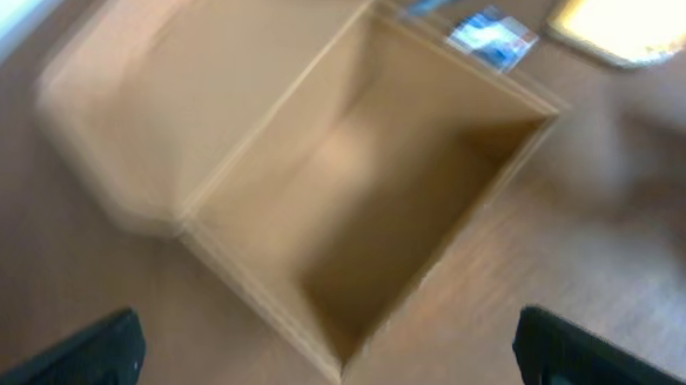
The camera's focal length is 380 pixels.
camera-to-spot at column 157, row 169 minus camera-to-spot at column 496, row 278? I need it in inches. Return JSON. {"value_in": -2.3}
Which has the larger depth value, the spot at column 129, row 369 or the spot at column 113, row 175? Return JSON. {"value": "spot at column 113, row 175"}
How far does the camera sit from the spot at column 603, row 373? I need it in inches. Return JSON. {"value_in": 2.6}
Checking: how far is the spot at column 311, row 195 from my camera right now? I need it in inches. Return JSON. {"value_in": 12.9}
